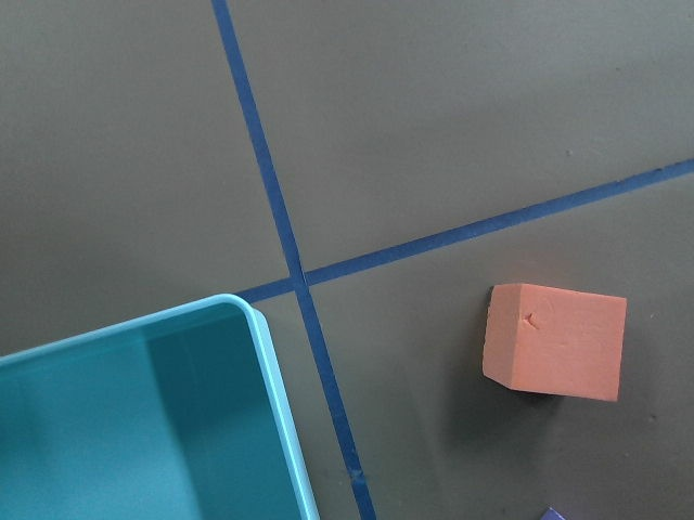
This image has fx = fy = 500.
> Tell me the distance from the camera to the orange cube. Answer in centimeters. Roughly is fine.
29 centimetres
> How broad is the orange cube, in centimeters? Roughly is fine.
8 centimetres
